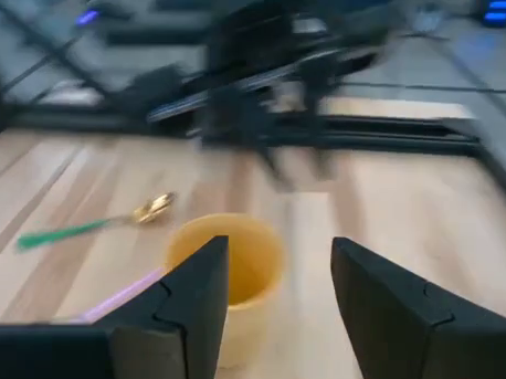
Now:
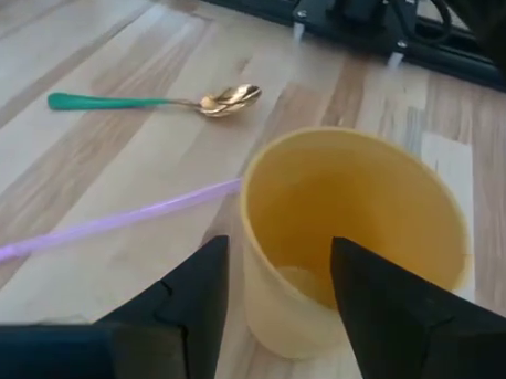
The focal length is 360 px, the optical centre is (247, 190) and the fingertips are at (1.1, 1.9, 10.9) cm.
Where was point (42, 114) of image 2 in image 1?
[16, 253]
